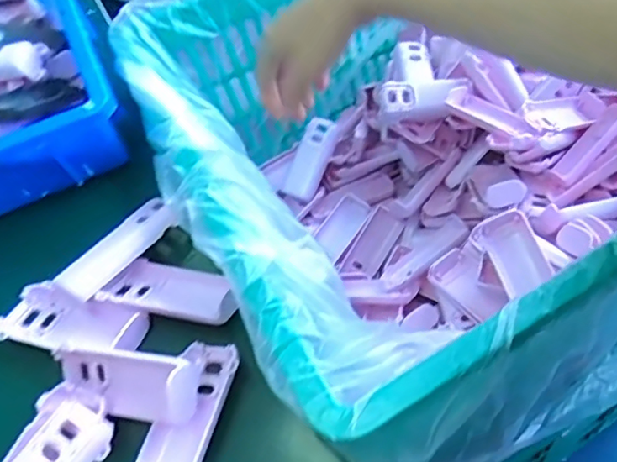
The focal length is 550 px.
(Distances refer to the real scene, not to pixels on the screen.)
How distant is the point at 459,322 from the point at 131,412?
0.274 m

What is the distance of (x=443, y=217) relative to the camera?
610mm

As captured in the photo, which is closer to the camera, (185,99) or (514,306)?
(514,306)

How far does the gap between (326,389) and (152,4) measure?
1.383 ft

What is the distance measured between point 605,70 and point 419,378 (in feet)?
0.777

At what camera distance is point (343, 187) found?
0.701m

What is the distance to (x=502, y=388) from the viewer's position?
35.5 centimetres

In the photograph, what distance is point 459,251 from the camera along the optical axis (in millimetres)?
518

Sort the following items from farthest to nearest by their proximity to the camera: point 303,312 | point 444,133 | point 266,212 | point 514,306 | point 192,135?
point 444,133 → point 192,135 → point 266,212 → point 303,312 → point 514,306

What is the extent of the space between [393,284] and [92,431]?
308 mm

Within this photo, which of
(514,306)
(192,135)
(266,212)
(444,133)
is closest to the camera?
(514,306)

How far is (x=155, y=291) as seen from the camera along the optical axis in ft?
1.506

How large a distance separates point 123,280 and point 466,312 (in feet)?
0.945

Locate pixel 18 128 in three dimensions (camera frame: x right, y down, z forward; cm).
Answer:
(-21.4, -8.0, 48.4)

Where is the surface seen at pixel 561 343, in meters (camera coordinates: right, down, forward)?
(0.174, 0.078, 0.352)

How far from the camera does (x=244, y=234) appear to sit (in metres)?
0.391

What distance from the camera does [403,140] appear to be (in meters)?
0.623

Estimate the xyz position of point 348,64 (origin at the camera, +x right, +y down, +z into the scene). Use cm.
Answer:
(5.6, -21.4, 70.7)

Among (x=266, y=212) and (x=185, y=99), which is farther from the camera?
(x=185, y=99)

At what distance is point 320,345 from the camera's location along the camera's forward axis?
1.128 feet

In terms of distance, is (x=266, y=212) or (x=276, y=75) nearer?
(x=266, y=212)

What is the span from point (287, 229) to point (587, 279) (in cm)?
22.2

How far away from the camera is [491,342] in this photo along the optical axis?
1.020ft
